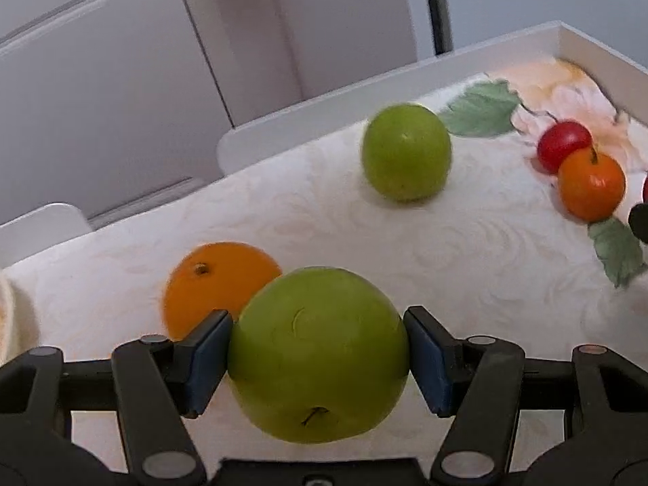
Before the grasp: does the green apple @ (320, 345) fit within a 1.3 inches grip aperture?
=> no
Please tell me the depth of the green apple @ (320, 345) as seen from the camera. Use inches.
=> Somewhere near 4.8 inches.
